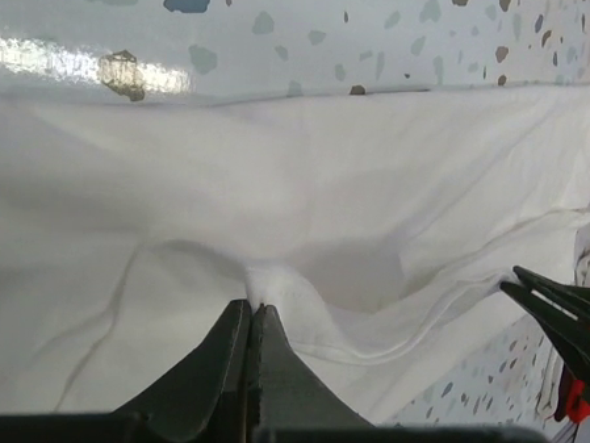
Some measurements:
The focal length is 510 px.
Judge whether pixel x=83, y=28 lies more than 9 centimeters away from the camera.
yes

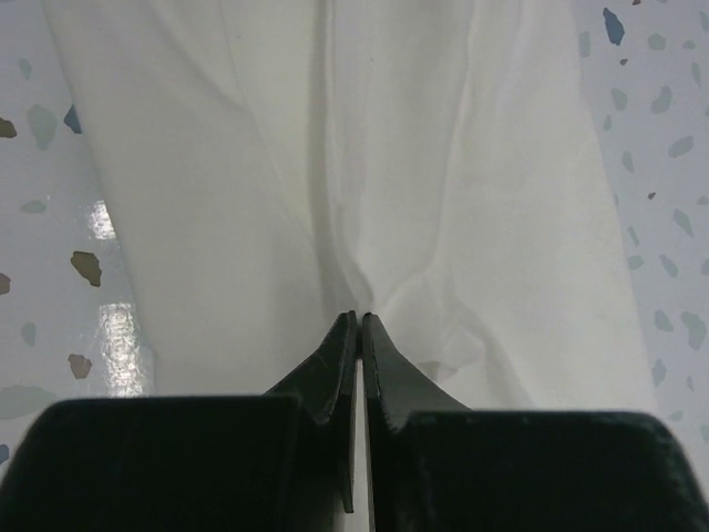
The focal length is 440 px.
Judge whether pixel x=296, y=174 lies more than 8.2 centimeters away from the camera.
yes

